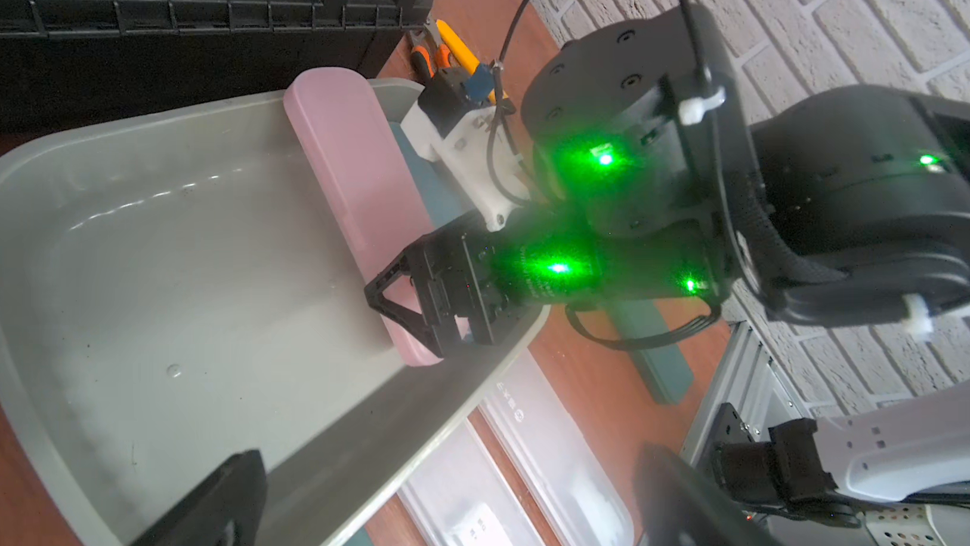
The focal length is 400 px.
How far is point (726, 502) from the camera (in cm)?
7.3
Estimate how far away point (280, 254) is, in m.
0.311
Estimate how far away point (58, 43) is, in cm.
20.7
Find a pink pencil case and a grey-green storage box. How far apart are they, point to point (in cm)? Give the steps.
Pink pencil case: pixel (348, 163), depth ≈ 29.4 cm
Grey-green storage box: pixel (45, 238), depth ≈ 23.0 cm
Gap across the image ≈ 16.5 cm
Depth gap = 29.4 - 23.0 = 6.4 cm
Straight-line distance = √(gap across the image² + depth gap²) = √(16.5² + 6.4²) = 17.7 cm
